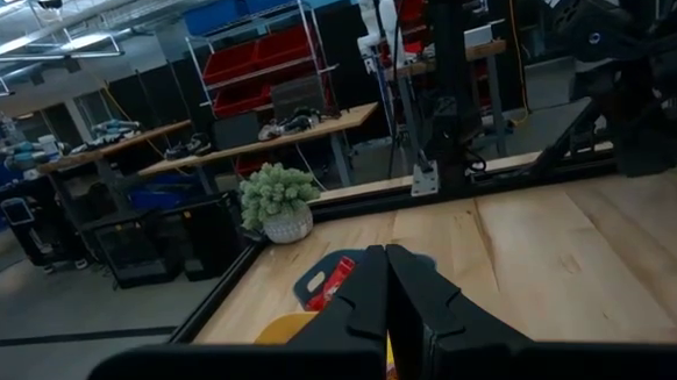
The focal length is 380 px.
**Which is nearer in depth, the spot at pixel (242, 151) or the spot at pixel (229, 180)?**
the spot at pixel (242, 151)

**Pick the farther one: the spot at pixel (43, 36) or the spot at pixel (215, 198).**
the spot at pixel (43, 36)

**What's the camera depth reading for the spot at pixel (319, 12)?**
roughly 3.45 m

